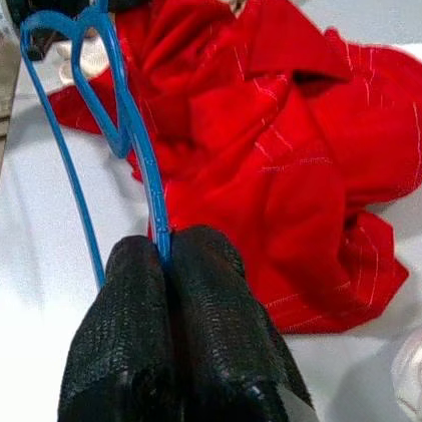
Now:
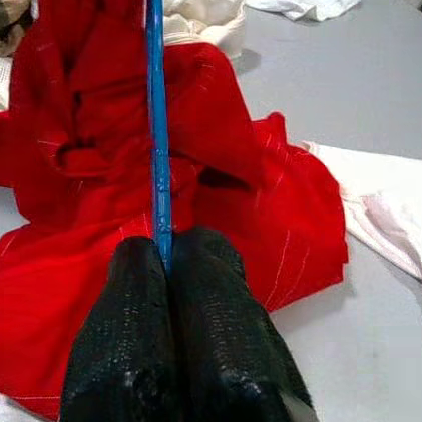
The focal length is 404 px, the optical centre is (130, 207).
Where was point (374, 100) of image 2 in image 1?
out of view
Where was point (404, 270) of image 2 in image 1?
out of view
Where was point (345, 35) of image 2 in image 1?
out of view
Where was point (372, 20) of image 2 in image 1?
out of view
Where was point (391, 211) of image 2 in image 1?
out of view
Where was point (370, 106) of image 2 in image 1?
out of view
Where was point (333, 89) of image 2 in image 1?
out of view
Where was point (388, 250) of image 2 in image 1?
out of view
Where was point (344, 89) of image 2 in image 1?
out of view
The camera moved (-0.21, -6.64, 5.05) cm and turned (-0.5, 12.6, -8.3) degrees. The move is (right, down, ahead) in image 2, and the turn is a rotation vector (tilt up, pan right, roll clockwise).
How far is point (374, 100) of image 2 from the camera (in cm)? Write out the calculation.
Same point in image 1: out of view, so can't triangulate
Depth by eye ≈ 44.1 cm
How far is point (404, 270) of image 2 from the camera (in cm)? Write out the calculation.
Same point in image 1: out of view, so can't triangulate
Depth by eye ≈ 28.5 cm
